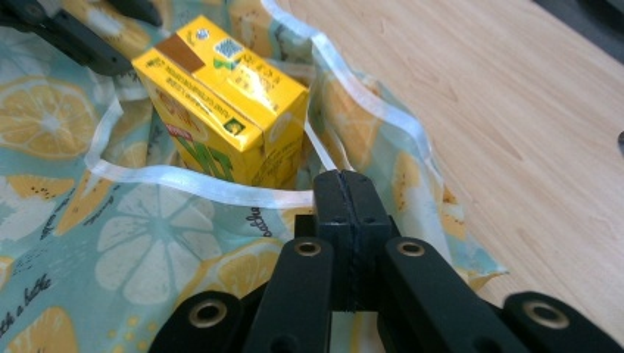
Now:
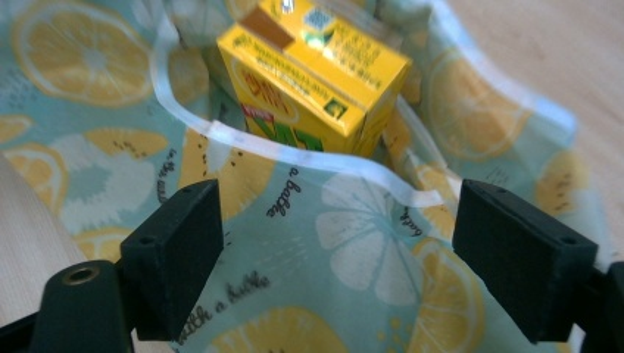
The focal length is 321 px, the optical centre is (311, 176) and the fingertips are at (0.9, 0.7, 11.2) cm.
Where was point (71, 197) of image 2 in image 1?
out of view
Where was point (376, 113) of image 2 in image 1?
[278, 134]
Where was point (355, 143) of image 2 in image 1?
[263, 161]
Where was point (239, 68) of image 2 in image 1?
[153, 87]
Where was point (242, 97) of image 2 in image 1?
[163, 117]
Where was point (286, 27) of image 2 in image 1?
[197, 53]
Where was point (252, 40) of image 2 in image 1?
[165, 63]
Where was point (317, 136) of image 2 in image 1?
[224, 152]
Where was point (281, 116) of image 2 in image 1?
[196, 135]
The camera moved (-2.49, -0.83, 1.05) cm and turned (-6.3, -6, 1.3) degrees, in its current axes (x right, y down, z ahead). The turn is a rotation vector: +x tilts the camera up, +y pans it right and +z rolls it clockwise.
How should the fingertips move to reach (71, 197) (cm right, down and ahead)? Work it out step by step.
Same point in image 1: out of view, so can't triangulate
Estimated depth ≈ 10.6 cm
Right of the camera = (x - centre x) · depth / focal length = (71 - 311) · 10.6 / 321 = -7.9 cm
Down from the camera = (y - centre y) · depth / focal length = (197 - 176) · 10.6 / 321 = 0.7 cm
From the fingertips = (right, down, depth) - fingertips = (-7.9, 0.7, 10.6) - (0.9, 0.7, 11.2) = (-8.8, 0.0, -0.6) cm
Between the fingers? no
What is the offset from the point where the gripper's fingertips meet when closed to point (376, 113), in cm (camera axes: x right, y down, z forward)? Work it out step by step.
Same point in image 1: (278, 134)
Lens distortion: small
Without the rotation = (278, 134) rotated by (6.3, 6, -1.3) degrees = (310, 98)
Disparity in x = 310 - 376 = -66 px
Pixels from centre = 310 - 311 = -1 px
Depth = (focal length · move right - pixels from centre · move ahead) / disparity = (321 · (-2.49) - (-1) · 1.05) / (-66) = (-799.29 - (-1.05)) / (-66) = -798.24 / (-66) = 12.1 cm
Right of the camera = (x - centre x) · depth / focal length = (376 - 311) · 12.1 / 321 = 2.5 cm
Down from the camera = (y - centre y) · depth / focal length = (113 - 176) · 12.1 / 321 = -2.4 cm
From the fingertips = (right, down, depth) - fingertips = (2.5, -2.4, 12.1) - (0.9, 0.7, 11.2) = (1.6, -3.1, 0.9) cm
Between the fingers? no
